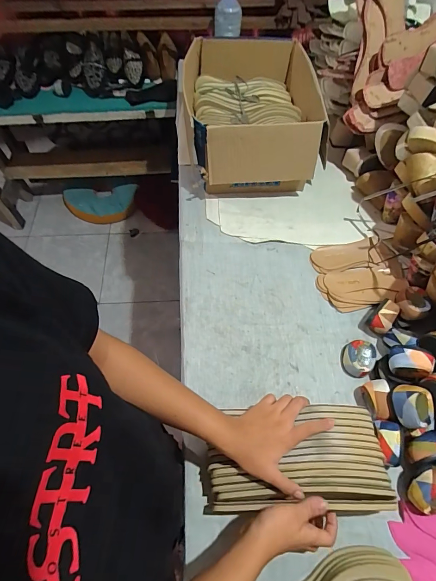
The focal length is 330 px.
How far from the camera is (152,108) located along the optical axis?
1174 mm

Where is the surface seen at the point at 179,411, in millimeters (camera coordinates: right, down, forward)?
(-48, 150, 407)

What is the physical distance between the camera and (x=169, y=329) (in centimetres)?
146.4

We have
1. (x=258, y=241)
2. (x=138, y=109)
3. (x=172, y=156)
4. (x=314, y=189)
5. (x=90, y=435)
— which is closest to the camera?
(x=90, y=435)

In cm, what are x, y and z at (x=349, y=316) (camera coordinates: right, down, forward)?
(25.5, 5.1, 63.9)

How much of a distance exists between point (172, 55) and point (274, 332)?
1.158 m

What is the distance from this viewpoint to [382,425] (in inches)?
19.82

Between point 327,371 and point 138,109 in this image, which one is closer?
point 327,371

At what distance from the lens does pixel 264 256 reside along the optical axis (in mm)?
700

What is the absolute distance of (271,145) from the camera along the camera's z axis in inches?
26.16

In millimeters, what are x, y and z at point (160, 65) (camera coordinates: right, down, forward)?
(-206, -813, 1190)

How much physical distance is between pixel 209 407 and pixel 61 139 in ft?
5.638

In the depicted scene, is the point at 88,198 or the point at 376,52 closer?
the point at 376,52

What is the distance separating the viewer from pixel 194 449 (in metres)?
0.507

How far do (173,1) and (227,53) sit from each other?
1.692ft

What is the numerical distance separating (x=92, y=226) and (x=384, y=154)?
1.363 meters

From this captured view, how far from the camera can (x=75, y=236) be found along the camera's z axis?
1.620 metres

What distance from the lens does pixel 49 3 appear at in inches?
40.66

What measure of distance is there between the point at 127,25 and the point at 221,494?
49.41 inches

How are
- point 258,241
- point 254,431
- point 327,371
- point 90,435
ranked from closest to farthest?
1. point 90,435
2. point 254,431
3. point 327,371
4. point 258,241

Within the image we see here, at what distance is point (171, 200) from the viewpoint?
5.311ft

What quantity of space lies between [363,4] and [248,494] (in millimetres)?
955

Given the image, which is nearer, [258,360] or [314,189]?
[258,360]
